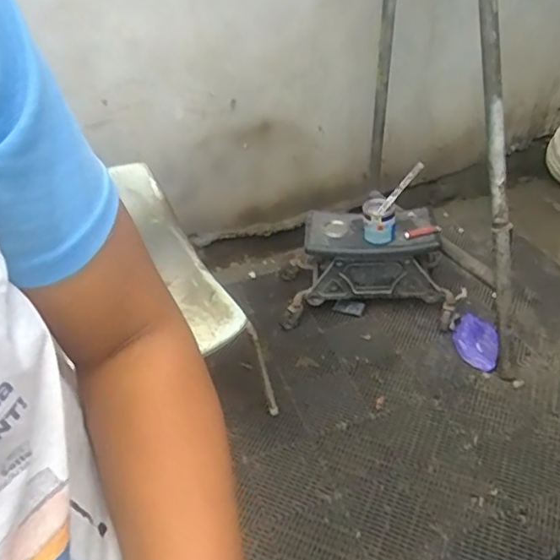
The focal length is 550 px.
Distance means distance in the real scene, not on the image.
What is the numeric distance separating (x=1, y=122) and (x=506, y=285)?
1561 mm

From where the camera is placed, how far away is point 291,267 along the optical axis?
2.16 m

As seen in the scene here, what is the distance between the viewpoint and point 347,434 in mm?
1621

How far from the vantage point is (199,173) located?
2.33 metres

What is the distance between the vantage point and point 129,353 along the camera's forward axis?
348mm

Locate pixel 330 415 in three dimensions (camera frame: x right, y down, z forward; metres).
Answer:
(0.155, 0.415, 1.677)

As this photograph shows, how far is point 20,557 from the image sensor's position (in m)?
0.28

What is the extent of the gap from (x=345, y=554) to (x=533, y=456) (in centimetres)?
58.5

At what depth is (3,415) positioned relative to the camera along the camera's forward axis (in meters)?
0.25

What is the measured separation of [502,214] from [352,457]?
80.4 centimetres

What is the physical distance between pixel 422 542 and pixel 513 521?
0.23 metres

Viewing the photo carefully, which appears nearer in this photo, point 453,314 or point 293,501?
point 293,501

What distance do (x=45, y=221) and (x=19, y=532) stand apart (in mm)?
158

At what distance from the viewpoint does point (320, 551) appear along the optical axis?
1.37 m

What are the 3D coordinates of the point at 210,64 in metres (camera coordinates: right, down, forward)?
(-0.251, -0.781, 1.969)

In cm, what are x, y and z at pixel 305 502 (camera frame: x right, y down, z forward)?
(6.8, 59.4, 146.7)

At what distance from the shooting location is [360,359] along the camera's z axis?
1839mm

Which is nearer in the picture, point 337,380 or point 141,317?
point 141,317

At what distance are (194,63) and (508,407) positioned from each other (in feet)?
5.16

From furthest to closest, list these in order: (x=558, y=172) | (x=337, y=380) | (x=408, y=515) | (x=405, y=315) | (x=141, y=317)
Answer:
(x=558, y=172) > (x=405, y=315) > (x=337, y=380) > (x=408, y=515) > (x=141, y=317)

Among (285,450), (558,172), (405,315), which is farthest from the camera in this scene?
(558,172)

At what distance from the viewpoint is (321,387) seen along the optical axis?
1.76m
